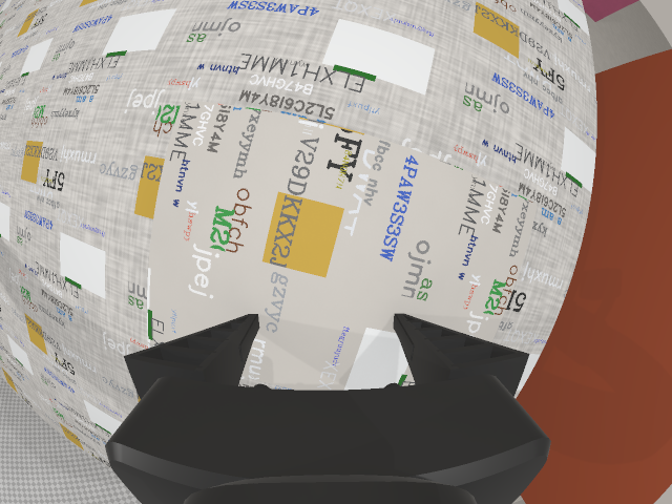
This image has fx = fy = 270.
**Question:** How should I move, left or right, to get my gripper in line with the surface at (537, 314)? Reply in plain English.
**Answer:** From what I can see, right.

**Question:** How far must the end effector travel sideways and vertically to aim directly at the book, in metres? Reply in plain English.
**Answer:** That's 0.001 meters to the left and 0.040 meters up.

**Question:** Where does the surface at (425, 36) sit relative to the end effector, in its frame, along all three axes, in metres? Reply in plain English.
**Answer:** About 0.065 meters to the right, 0.175 meters up and 0.028 meters forward.

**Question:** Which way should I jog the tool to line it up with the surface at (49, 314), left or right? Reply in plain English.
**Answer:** Left, that's it.

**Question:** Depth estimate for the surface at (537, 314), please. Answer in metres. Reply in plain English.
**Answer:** I'd say 0.170 meters.

